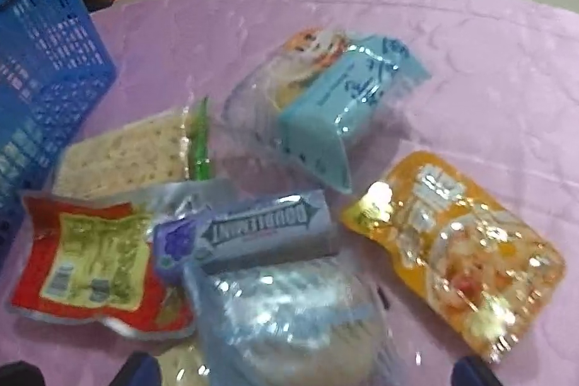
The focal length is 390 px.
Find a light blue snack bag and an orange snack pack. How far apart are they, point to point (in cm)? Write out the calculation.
Light blue snack bag: pixel (291, 338), depth: about 12.5 cm
Orange snack pack: pixel (456, 246), depth: about 14.9 cm
Gap in the image plane: about 7.2 cm
Depth gap = 14.9 - 12.5 = 2.4 cm
Distance = sqrt(gap in the image plane^2 + depth gap^2) = sqrt(7.2^2 + 2.4^2) = 7.6 cm
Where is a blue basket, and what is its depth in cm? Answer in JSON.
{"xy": [7, 124], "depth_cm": 19.0}
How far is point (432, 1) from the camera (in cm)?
23.2
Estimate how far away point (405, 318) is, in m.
0.146
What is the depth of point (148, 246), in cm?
18.0
